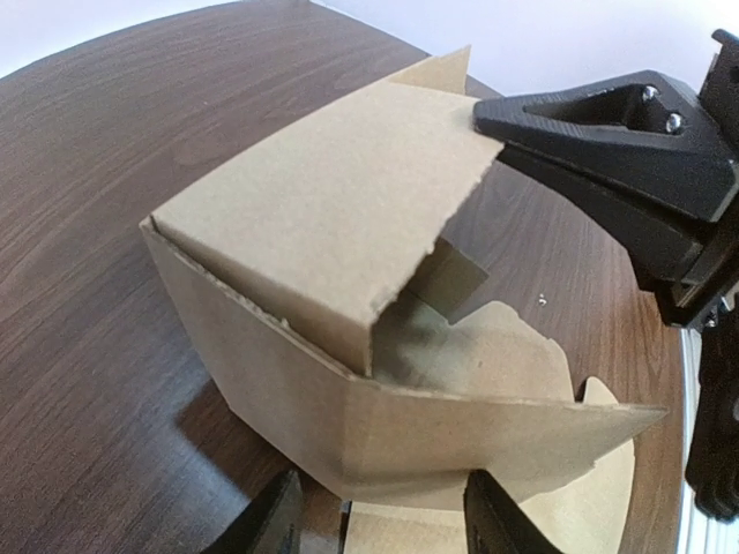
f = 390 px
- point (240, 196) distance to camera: 0.085 meters
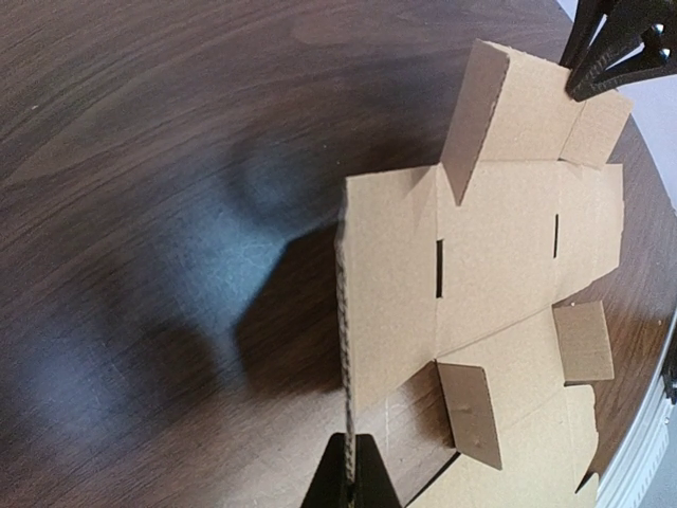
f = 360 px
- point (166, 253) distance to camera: 0.141 meters
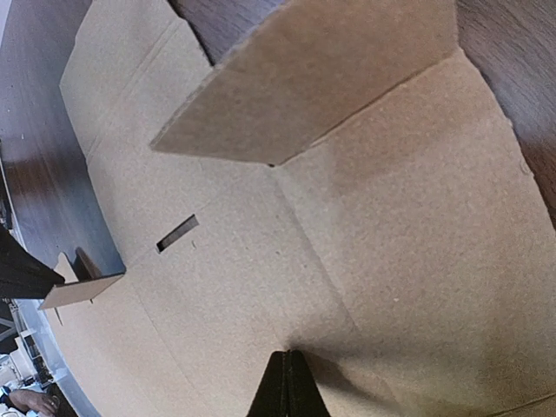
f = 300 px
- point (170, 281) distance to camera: 0.119 meters
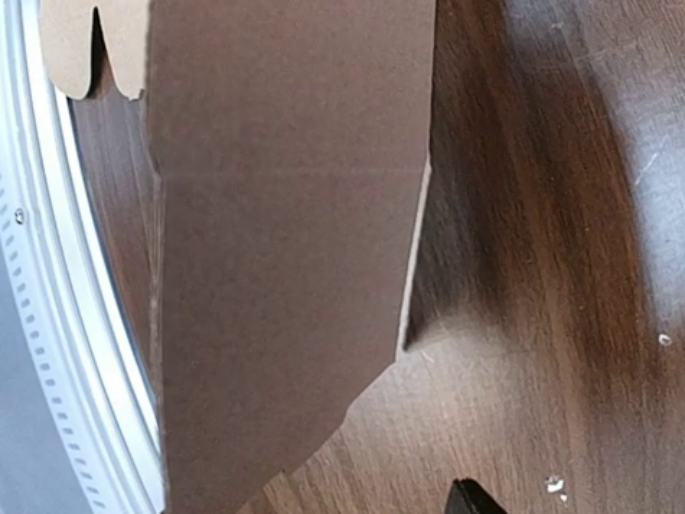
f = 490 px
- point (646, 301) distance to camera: 0.114 meters
